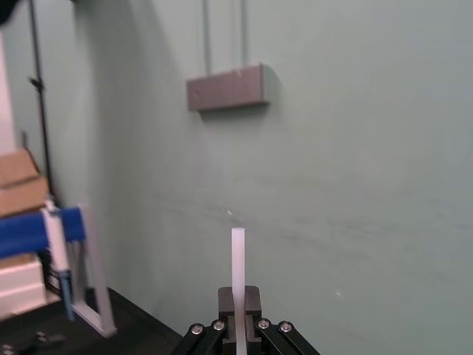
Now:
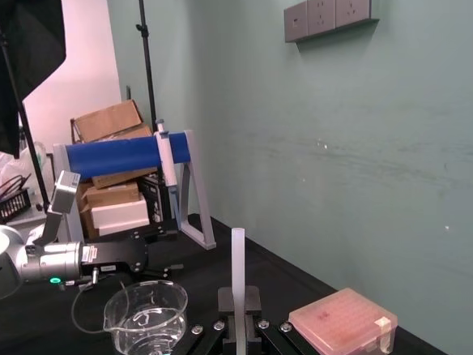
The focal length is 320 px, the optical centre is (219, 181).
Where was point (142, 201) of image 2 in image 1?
[36, 263]
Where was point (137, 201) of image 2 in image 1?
[29, 263]
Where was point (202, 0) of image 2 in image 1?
[106, 58]
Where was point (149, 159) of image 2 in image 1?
[34, 240]
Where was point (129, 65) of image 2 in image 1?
[25, 110]
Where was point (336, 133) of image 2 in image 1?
[239, 200]
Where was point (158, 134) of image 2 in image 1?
[46, 212]
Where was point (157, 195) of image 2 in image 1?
hidden
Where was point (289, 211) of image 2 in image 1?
[197, 274]
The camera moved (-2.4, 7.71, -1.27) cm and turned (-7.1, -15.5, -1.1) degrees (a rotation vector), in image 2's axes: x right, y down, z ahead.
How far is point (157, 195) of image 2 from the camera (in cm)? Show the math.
Same point in image 1: hidden, so can't triangulate
Estimated depth: about 185.1 cm
